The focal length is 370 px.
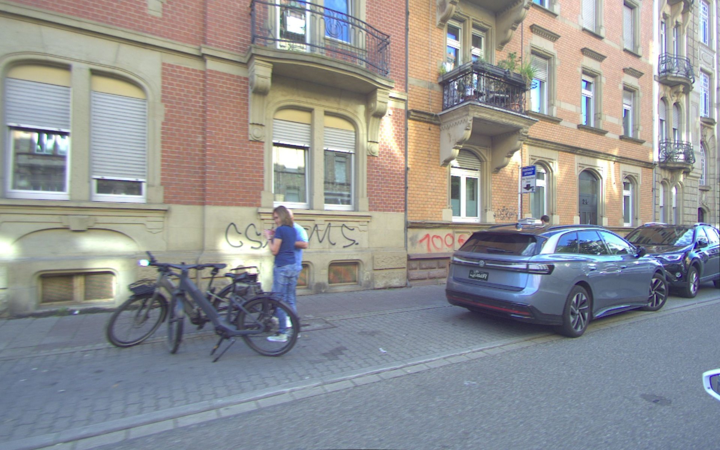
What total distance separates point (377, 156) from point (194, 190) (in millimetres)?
4024

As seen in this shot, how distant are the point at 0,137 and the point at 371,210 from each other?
6.48 m

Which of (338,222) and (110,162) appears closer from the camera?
(110,162)

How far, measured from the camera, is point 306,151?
26.1ft

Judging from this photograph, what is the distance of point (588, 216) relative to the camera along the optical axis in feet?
45.3

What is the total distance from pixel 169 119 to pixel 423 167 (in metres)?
5.73

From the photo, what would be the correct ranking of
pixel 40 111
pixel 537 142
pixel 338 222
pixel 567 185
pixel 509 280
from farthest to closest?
pixel 567 185, pixel 537 142, pixel 338 222, pixel 40 111, pixel 509 280

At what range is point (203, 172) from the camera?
673 centimetres

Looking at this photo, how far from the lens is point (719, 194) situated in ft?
64.6

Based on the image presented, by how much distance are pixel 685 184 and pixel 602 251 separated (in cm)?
1649

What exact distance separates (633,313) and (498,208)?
4825mm

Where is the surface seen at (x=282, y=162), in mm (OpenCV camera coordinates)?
(-2914, -2261, 13439)

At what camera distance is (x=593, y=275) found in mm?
5388

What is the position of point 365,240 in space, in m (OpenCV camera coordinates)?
(0.06, 0.27, 8.45)

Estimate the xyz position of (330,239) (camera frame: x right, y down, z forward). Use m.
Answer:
(-0.70, 0.25, 8.00)

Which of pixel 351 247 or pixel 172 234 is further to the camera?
pixel 351 247

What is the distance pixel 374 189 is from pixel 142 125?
4.72 metres

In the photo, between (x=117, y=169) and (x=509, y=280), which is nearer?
(x=509, y=280)

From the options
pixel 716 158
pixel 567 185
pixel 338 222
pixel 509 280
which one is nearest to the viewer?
pixel 509 280

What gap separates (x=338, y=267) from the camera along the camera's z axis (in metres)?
8.21

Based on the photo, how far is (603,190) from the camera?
45.8ft

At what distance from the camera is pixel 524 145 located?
11.5 m

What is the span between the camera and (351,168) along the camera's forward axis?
8493 mm
